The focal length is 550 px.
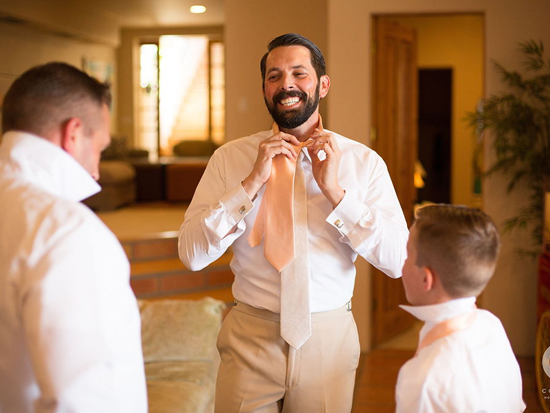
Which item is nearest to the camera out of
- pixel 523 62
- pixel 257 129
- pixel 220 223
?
pixel 220 223

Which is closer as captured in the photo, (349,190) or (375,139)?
(349,190)

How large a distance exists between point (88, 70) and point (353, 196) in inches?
345

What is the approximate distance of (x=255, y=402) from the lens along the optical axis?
5.04 ft

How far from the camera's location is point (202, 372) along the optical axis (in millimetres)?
2616

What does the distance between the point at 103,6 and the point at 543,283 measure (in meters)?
7.64

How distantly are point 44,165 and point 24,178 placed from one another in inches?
1.7

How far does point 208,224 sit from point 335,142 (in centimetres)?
42

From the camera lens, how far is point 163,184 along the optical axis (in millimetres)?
8661

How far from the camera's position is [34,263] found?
933 mm

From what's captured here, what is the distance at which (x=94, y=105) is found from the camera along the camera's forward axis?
43.7 inches

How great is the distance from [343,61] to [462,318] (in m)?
3.44

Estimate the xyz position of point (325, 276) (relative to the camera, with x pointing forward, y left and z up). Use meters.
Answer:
(1.60, -0.15, -0.20)

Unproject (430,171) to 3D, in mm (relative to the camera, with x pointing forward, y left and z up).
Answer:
(7863, -2217, 503)

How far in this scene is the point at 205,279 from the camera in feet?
15.3

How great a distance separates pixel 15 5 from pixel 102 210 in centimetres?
265

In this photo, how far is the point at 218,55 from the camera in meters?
10.7

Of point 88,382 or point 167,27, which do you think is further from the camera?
point 167,27

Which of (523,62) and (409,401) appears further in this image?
(523,62)

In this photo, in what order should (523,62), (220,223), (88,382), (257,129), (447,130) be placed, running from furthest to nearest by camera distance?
(447,130)
(257,129)
(523,62)
(220,223)
(88,382)

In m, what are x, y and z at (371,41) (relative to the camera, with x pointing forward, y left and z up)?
(4.26, -0.74, 1.27)

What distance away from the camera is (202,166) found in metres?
8.29

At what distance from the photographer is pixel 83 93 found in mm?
1089
